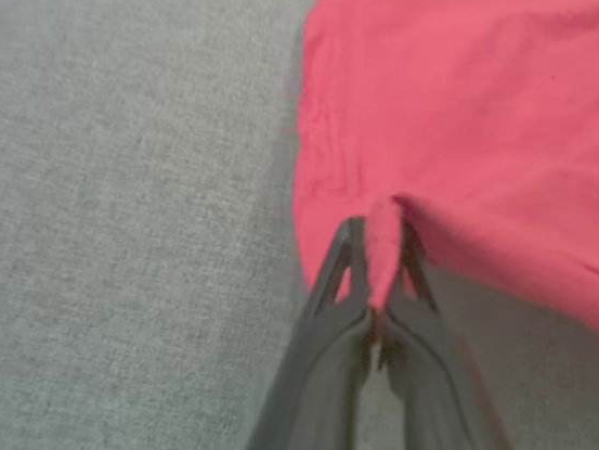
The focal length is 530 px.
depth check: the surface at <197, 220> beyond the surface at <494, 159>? No.
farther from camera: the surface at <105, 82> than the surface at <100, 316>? Yes.
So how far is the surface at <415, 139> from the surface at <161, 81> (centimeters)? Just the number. 10.1
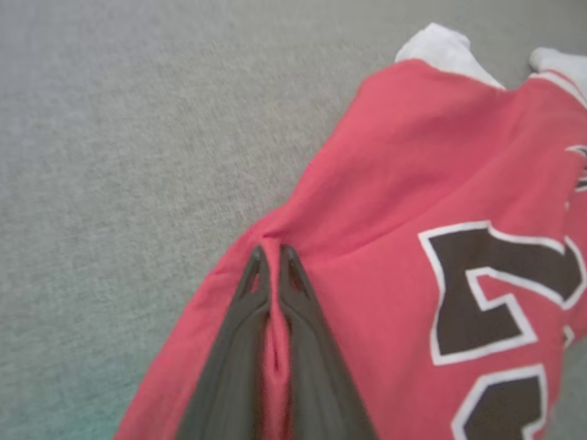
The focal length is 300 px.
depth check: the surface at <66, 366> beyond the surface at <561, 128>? No.
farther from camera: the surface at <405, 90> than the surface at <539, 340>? Yes.
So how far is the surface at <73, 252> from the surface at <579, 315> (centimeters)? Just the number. 18.4
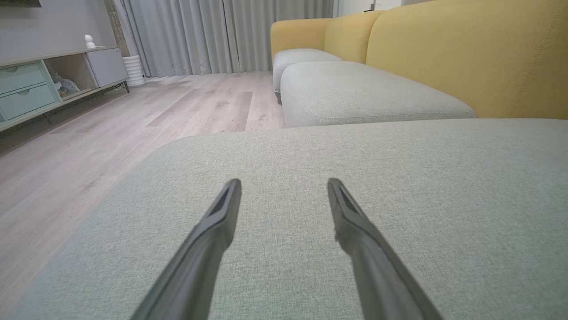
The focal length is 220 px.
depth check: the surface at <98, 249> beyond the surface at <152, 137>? No.
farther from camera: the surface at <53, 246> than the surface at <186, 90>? No.
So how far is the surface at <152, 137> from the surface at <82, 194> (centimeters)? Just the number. 58.0
